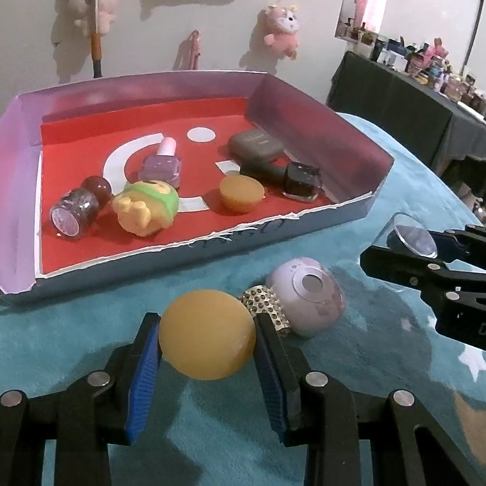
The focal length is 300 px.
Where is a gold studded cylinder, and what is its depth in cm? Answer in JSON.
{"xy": [260, 298], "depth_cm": 16.4}
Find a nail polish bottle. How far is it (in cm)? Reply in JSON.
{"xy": [163, 165], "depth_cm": 24.5}
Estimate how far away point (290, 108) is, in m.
0.324
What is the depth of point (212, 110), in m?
0.348
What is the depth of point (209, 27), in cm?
95.9
